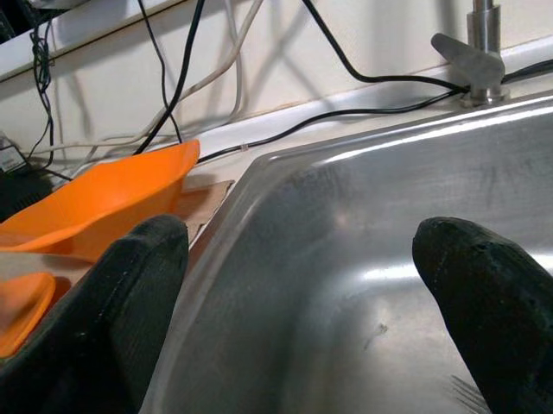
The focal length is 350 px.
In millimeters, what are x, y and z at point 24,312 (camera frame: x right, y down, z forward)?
(-196, 85, 269)

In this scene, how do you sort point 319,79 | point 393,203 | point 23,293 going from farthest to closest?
point 319,79
point 393,203
point 23,293

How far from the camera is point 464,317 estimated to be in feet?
0.263

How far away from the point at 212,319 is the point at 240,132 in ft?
1.075

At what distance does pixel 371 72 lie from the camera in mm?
441

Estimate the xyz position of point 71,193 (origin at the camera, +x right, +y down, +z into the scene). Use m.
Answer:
(-0.234, -0.011, 0.394)

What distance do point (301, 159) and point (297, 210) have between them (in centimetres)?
6.3

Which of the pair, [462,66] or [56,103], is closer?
[462,66]

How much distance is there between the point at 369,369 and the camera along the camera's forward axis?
0.344 meters

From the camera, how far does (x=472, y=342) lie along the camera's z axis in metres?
0.078

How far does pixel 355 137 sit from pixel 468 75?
125mm

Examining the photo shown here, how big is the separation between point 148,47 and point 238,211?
0.304 metres

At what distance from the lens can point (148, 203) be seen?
275 millimetres

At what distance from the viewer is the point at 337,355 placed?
1.187 feet

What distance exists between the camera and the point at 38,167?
24.61 inches

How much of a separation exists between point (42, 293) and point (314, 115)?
364mm

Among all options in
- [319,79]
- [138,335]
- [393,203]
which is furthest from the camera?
[319,79]

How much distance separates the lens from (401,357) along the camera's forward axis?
1.125 ft

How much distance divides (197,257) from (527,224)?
34.5 centimetres

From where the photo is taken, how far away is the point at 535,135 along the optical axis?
1.086 ft

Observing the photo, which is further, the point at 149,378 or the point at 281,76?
the point at 281,76

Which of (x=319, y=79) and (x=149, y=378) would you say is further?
(x=319, y=79)

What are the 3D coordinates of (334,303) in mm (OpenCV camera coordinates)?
(69, 117, 409)
